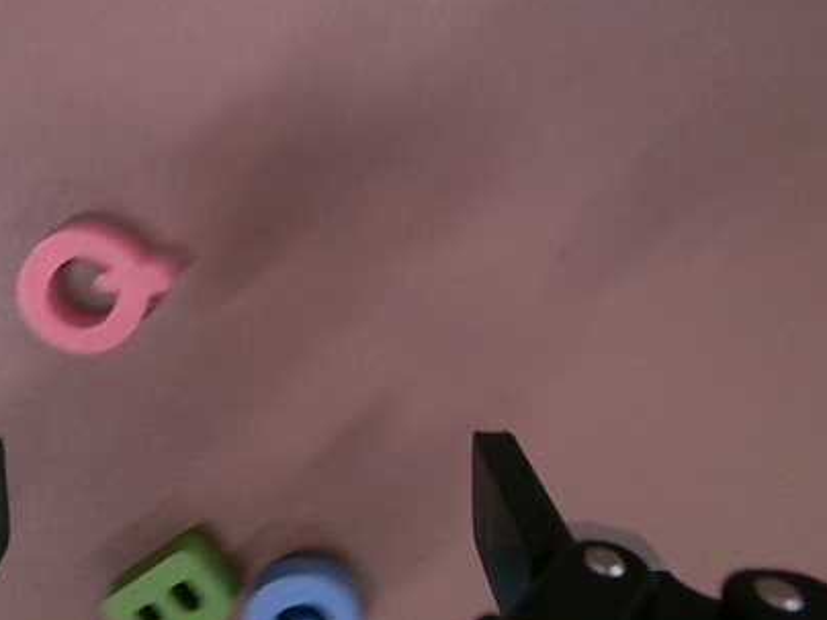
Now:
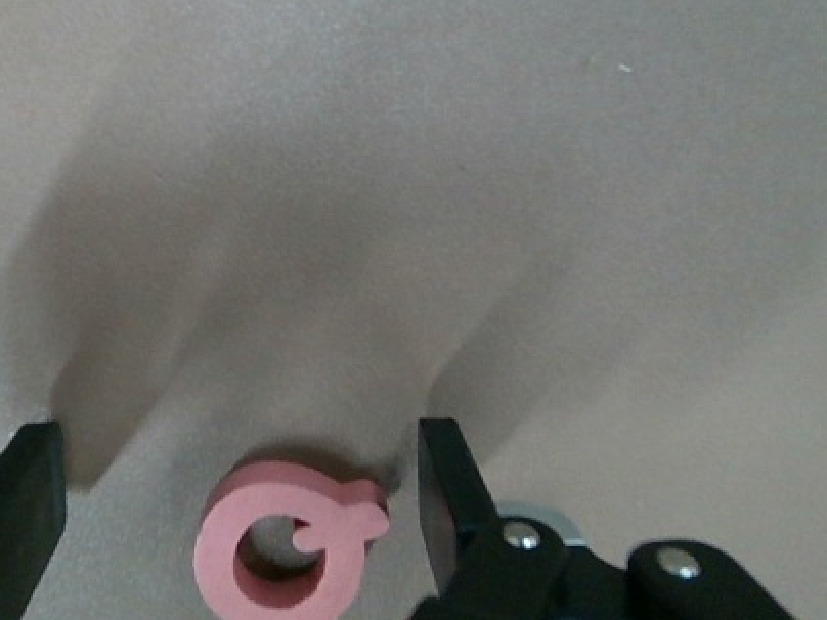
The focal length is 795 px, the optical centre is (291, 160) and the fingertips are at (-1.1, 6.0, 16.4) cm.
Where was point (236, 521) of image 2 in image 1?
[58, 253]
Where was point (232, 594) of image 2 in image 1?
[42, 307]
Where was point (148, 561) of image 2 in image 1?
out of view
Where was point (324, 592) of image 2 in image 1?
[110, 323]
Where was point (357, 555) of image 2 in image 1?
[141, 302]
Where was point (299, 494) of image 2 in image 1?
[112, 247]
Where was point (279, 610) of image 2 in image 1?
[74, 329]
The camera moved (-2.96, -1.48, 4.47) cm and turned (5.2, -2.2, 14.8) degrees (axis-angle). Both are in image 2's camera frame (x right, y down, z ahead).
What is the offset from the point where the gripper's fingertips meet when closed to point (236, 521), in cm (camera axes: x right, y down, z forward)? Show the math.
Match in image 1: (58, 253)
Lens distortion: small
With the camera's turn undone = (58, 253) rotated by (-5.2, 2.2, -14.8) degrees = (128, 378)
Shift in y = 378 - 521 = -143 px
Pixels from centre = 378 - 160 = 218 px
Depth = (focal length × move down - pixels from centre × move ahead) / shift = (795 × (-1.48) - 218 × 4.47) / (-143) = (-1176.6 - 974.46) / (-143) = -2151.06 / (-143) = 15.0 cm
Right of the camera = (x - centre x) × depth / focal length = (236 - 291) × 15.0 / 795 = -1.0 cm
Down from the camera = (y - centre y) × depth / focal length = (521 - 160) × 15.0 / 795 = 6.8 cm
From the fingertips = (right, down, depth) - fingertips = (-1.0, 6.8, 15.0) - (-1.1, 6.0, 16.4) = (0.1, 0.8, -1.4) cm
Between the fingers? yes
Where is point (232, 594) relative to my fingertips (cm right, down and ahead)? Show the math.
Match in image 1: (42, 307)
Lens distortion: small
With the camera's turn undone = (42, 307) rotated by (-5.2, 2.2, -14.8) degrees = (125, 437)
Shift in y = 437 - 594 = -157 px
Pixels from centre = 437 - 160 = 277 px
Depth = (focal length × move down - pixels from centre × move ahead) / shift = (795 × (-1.48) - 277 × 4.47) / (-157) = (-1176.6 - 1238.19) / (-157) = -2414.79 / (-157) = 15.4 cm
Right of the camera = (x - centre x) × depth / focal length = (232 - 291) × 15.4 / 795 = -1.1 cm
Down from the camera = (y - centre y) × depth / focal length = (594 - 160) × 15.4 / 795 = 8.4 cm
From the fingertips = (right, down, depth) - fingertips = (-1.1, 8.4, 15.4) - (-1.1, 6.0, 16.4) = (0.0, 2.4, -1.0) cm
Between the fingers? no
